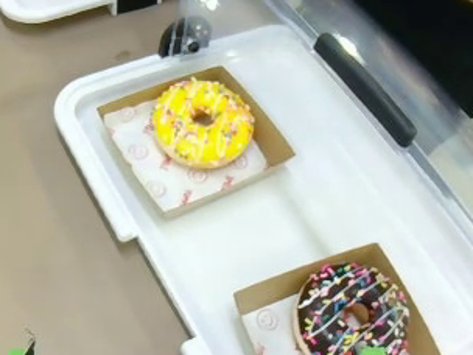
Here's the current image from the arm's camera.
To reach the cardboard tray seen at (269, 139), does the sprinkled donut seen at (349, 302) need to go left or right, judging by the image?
left
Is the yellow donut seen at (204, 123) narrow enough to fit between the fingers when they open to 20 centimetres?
yes
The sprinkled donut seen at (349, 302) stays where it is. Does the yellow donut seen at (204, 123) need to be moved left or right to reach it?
right
